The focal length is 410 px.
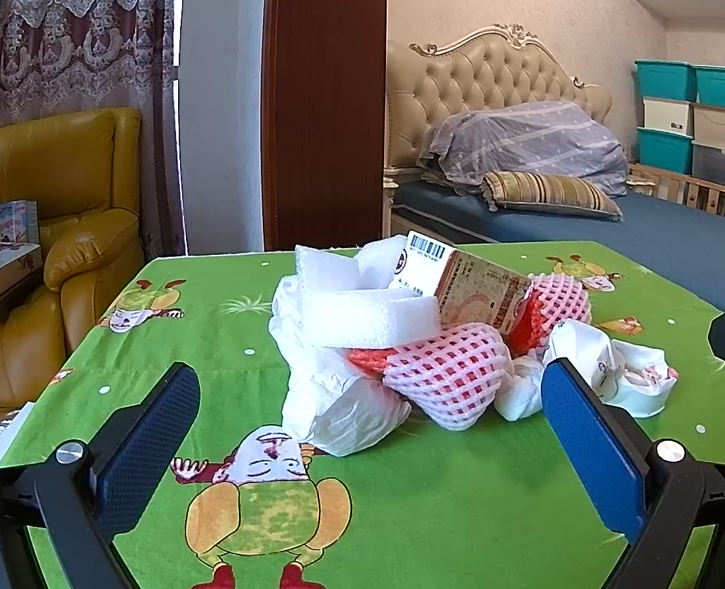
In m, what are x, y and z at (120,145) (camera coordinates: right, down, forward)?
(-0.967, -0.564, 1.338)

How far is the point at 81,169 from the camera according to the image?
1.245m

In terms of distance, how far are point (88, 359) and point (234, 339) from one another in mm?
158

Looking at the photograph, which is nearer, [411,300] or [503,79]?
[411,300]

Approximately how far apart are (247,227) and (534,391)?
1479mm

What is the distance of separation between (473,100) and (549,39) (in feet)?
3.283

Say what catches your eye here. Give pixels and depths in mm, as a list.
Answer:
- bed (678, 243): 1138 mm
- dark wooden post (326, 31): 736 mm
- printed carton (475, 296): 288 mm
- green cartoon cloth (435, 508): 222 mm
- yellow leather armchair (37, 263): 1004 mm

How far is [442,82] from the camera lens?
2.012 m

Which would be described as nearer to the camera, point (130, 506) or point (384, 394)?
point (130, 506)

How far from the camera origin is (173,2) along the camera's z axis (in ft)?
4.198

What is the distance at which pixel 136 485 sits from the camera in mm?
74

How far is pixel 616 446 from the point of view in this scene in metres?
0.071

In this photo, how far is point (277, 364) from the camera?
0.360 m

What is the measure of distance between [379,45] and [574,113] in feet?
5.638

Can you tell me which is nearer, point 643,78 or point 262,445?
point 262,445

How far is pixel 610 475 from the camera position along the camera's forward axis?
0.071 meters

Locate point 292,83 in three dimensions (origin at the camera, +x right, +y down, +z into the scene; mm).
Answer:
(-149, -434, 761)

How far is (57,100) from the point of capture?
1.319m
